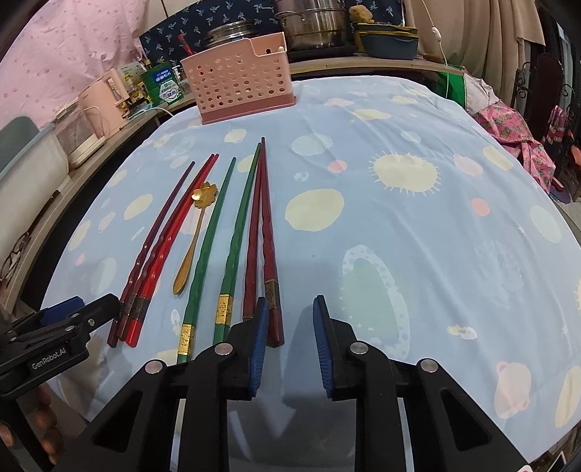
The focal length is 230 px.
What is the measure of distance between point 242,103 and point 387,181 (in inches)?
12.28

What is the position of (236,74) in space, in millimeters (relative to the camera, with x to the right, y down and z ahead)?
(-92, -276, 319)

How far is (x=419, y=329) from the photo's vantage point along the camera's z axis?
0.104 meters

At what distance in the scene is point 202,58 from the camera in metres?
0.291

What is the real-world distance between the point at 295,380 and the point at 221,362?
0.054 metres

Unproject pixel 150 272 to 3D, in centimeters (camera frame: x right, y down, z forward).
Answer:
(-11.6, 2.9, 16.7)

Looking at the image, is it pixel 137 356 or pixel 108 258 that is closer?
pixel 137 356

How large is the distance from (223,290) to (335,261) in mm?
73

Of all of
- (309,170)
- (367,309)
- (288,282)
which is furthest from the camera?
(309,170)

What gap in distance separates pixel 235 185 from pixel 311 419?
0.664 feet

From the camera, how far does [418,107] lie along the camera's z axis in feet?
0.938

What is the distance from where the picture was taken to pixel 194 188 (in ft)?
0.767

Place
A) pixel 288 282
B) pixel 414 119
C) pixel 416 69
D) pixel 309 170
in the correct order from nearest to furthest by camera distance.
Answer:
1. pixel 288 282
2. pixel 309 170
3. pixel 414 119
4. pixel 416 69

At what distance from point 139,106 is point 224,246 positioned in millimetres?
1066

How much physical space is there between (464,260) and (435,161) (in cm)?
11.7

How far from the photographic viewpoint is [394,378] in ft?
0.191

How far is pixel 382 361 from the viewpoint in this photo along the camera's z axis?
6.3 cm

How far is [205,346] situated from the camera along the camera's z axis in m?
0.119

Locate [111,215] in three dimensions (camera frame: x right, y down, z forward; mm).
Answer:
(-252, -32, 256)

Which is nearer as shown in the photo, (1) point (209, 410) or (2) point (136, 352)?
(1) point (209, 410)

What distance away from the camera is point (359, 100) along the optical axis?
0.324 metres

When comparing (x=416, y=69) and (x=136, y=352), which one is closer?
(x=136, y=352)

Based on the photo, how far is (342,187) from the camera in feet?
0.610
